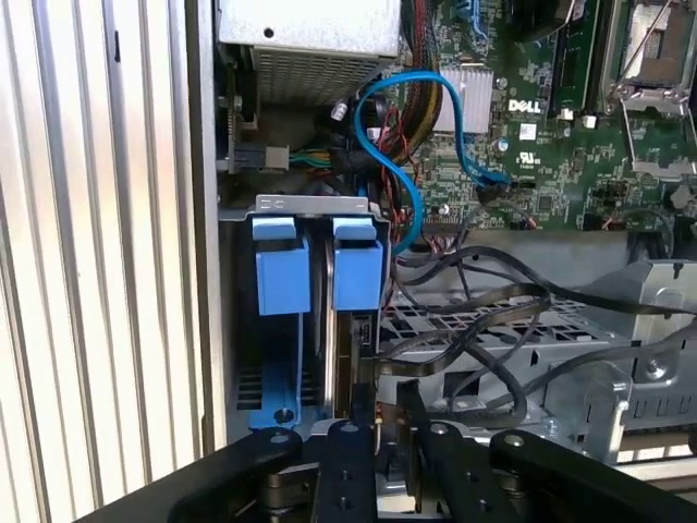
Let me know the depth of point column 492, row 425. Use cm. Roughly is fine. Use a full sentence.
From where the picture was taken, point column 492, row 425 is about 26cm away.
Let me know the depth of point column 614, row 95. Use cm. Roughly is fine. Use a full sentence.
From where the picture was taken, point column 614, row 95 is about 32cm away.
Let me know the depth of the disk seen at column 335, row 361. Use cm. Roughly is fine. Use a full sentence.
From where the picture was taken, the disk seen at column 335, row 361 is about 19cm away.
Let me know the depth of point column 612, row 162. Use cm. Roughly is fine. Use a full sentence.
From where the picture was taken, point column 612, row 162 is about 34cm away.
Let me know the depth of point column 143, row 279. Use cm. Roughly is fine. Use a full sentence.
From where the picture was taken, point column 143, row 279 is about 30cm away.
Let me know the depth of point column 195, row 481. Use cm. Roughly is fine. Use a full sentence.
From where the picture was taken, point column 195, row 481 is about 9cm away.
